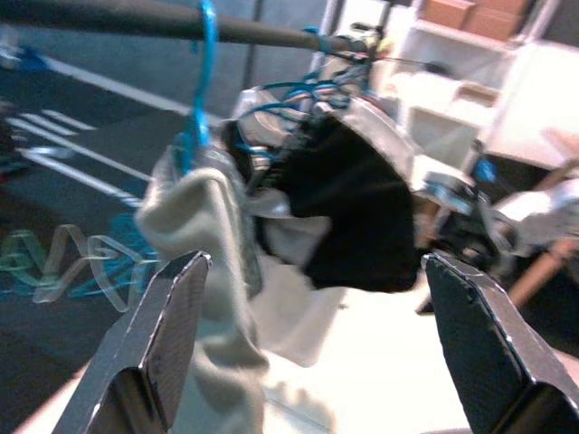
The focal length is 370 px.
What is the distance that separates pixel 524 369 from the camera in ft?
0.217

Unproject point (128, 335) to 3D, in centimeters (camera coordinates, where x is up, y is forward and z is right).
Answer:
(-2.3, 7.2, -3.2)

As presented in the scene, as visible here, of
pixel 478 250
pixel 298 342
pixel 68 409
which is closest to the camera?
pixel 68 409

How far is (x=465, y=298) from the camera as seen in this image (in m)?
0.086

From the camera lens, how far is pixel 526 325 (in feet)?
0.244

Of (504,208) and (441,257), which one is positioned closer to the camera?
(441,257)

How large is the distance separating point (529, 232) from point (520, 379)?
0.455 meters

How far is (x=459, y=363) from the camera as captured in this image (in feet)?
0.283

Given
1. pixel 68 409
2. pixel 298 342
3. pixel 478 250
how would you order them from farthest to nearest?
pixel 298 342, pixel 478 250, pixel 68 409

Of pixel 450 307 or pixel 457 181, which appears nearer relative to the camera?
pixel 450 307

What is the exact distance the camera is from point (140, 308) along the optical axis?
7.9cm

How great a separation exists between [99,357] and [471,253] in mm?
421

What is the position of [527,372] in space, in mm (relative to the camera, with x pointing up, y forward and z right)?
(-28, 66, 42)

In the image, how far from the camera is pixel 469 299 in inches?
3.32

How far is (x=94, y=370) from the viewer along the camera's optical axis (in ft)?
0.219

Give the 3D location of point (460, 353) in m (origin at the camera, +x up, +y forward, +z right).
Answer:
(-0.032, 0.086, 0.039)

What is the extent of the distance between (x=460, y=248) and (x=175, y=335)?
0.402 meters

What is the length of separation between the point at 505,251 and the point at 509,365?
1.308 ft

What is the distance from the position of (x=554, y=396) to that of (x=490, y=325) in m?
0.016

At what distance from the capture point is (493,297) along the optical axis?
81mm

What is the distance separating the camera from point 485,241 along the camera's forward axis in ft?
1.344

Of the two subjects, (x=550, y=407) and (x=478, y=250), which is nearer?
(x=550, y=407)
